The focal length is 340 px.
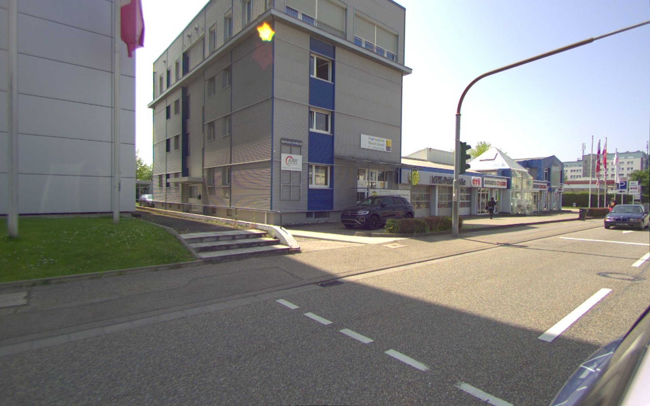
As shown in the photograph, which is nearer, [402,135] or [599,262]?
[599,262]

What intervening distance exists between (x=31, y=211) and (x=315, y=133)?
12223mm

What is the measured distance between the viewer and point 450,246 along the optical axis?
10.1 m

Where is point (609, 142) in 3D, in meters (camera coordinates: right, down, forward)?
(29.69, -5.62, 34.59)

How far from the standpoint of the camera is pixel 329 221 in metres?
18.5

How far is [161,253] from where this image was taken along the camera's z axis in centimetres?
674

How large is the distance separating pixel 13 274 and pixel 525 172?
41503mm

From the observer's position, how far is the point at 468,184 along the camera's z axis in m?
28.5

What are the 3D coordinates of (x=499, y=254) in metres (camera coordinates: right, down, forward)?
(4.89, 1.46, 9.17)

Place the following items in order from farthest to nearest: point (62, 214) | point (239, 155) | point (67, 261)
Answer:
1. point (239, 155)
2. point (62, 214)
3. point (67, 261)

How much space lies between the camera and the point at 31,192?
34.6ft

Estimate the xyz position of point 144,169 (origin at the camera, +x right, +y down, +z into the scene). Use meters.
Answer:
(-29.27, -4.71, 55.93)

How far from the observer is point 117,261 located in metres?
6.15

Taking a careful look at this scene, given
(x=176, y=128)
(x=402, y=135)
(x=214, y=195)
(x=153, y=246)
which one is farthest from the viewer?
(x=176, y=128)

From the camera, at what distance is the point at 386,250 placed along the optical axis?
29.8ft

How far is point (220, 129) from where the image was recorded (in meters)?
21.0

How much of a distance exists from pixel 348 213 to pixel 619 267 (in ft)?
32.1

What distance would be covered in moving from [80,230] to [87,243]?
1.28 m

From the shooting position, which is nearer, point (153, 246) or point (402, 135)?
point (153, 246)

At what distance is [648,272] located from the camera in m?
7.04

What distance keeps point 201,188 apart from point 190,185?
3032 mm

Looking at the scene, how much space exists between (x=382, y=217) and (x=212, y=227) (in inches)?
341

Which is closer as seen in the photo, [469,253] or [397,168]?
[469,253]
